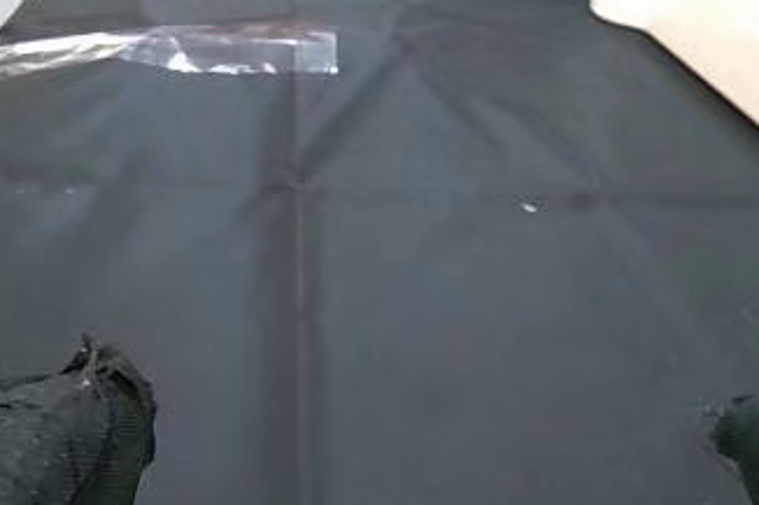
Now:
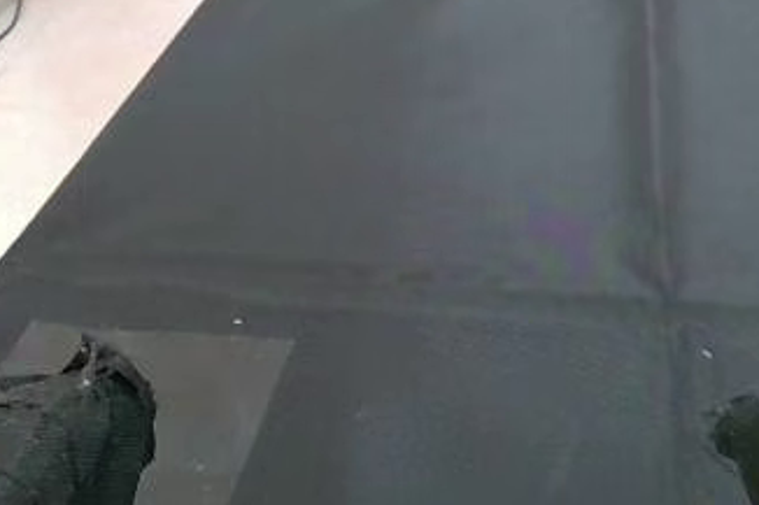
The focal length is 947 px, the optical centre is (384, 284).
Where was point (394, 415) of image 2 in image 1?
out of view
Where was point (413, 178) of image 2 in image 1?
out of view
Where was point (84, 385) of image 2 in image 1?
on the gripper
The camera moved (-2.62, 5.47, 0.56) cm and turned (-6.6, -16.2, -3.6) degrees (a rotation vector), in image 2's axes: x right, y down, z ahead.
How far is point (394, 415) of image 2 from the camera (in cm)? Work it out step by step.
Match in image 1: out of view, so can't triangulate
Depth by eye ≈ 20.4 cm
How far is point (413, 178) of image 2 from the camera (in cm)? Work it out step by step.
Match in image 1: out of view, so can't triangulate
Depth by eye ≈ 26.5 cm
